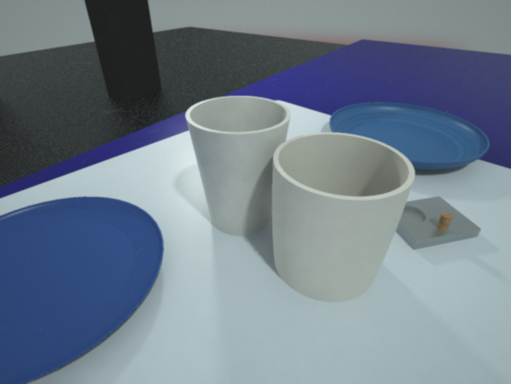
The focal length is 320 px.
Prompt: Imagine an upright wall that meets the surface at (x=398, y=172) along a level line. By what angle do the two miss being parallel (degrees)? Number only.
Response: 0

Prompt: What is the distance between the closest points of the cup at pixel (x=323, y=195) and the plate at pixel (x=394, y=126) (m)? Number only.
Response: 0.116

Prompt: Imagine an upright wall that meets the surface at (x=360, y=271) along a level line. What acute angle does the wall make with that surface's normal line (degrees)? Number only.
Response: 86

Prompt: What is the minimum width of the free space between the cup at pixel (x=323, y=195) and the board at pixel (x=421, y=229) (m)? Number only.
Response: 0.036

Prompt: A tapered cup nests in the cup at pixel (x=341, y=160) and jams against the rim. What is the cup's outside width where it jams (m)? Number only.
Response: 0.079

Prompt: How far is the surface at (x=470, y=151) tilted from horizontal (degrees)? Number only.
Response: 26

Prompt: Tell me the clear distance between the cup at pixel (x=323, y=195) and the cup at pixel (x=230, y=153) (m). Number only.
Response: 0.006

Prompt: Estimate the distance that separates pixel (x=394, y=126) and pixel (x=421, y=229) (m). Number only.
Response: 0.240

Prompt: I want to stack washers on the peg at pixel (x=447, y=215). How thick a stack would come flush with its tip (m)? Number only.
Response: 0.013

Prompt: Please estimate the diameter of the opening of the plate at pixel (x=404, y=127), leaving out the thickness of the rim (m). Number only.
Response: 0.184

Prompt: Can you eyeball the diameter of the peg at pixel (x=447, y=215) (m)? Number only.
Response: 0.008

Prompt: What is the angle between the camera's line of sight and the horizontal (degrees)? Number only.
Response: 34

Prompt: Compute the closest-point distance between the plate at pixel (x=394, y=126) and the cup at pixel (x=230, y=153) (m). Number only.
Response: 0.131

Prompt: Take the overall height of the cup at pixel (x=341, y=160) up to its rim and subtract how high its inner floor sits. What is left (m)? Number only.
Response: 0.086

